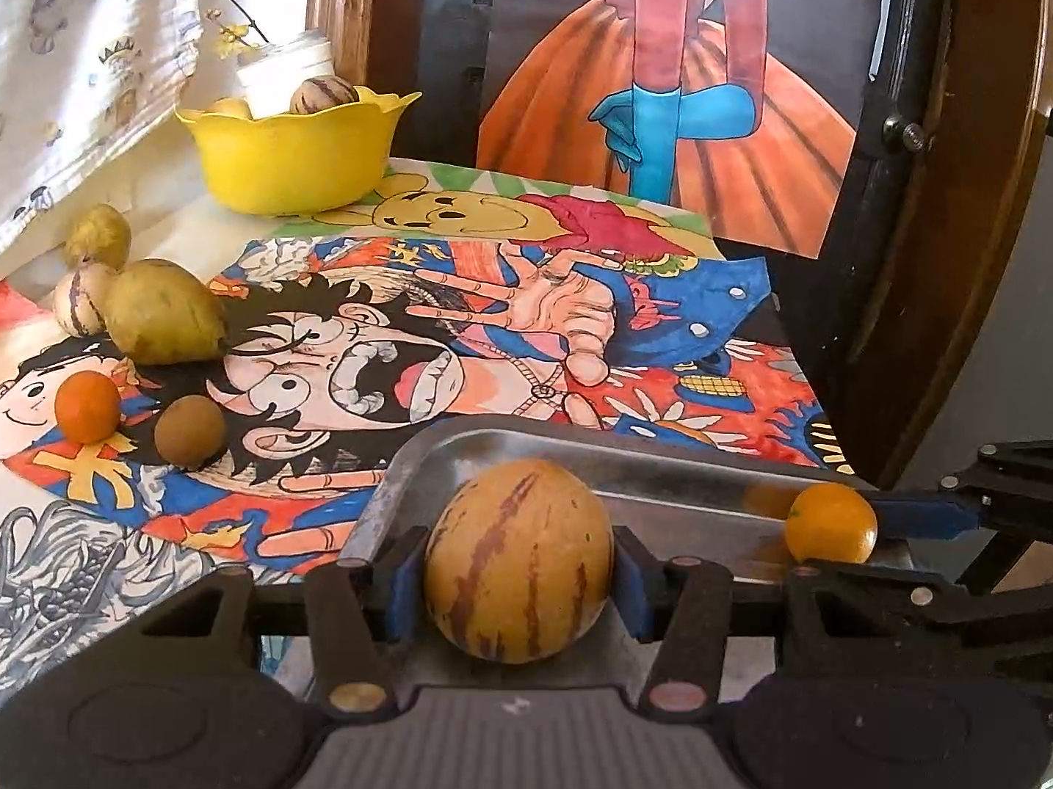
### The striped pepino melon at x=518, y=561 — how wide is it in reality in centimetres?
Roughly 4.5cm.

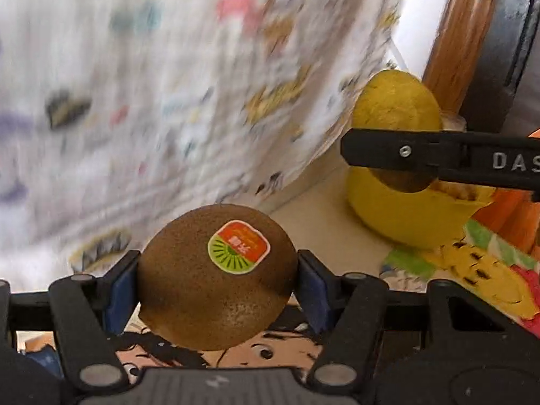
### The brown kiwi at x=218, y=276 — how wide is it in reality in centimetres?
Roughly 5.2cm.

